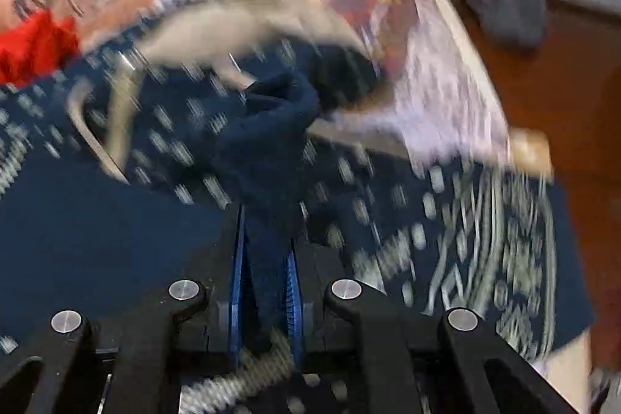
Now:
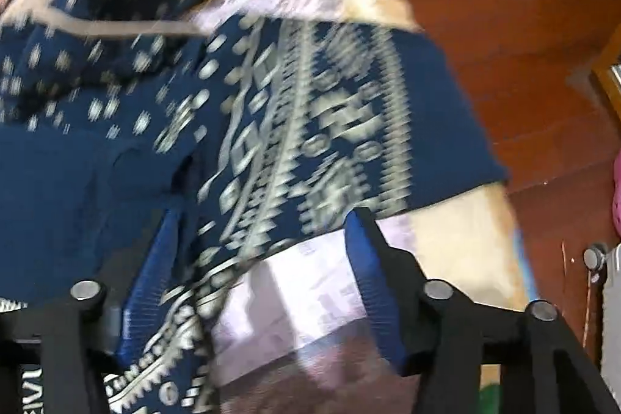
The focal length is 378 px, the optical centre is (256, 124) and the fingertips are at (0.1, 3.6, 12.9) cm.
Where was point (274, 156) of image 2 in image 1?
[474, 299]
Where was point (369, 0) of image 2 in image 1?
[524, 142]
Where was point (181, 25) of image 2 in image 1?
[381, 139]
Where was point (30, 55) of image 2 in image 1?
[211, 122]
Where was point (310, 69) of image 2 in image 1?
[501, 221]
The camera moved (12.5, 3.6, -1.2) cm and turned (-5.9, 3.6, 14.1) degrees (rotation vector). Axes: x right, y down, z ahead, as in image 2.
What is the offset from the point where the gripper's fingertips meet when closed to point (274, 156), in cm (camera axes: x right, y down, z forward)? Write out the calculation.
In image 1: (474, 299)
Lens distortion: too large to triangulate
Depth ≈ 20.5 cm
Right of the camera = (x − centre x) × depth ÷ focal length = (274 − 256) × 20.5 ÷ 378 = 1.0 cm
Down from the camera = (y − centre y) × depth ÷ focal length = (156 − 124) × 20.5 ÷ 378 = 1.7 cm
From the fingertips = (right, down, depth) − fingertips = (1.0, 1.7, 20.5) − (0.1, 3.6, 12.9) = (0.9, -1.9, 7.6) cm
Would closing now pinch that exact spot? no
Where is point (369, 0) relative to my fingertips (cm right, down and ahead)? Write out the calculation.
In image 1: (524, 142)
Lens distortion: too large to triangulate
Depth ≈ 30.8 cm
Right of the camera ≈ 9.9 cm
Down from the camera ≈ -10.9 cm
From the fingertips = (right, down, depth) − fingertips = (9.9, -10.9, 30.8) − (0.1, 3.6, 12.9) = (9.8, -14.5, 17.9) cm
Would closing now pinch that exact spot? no
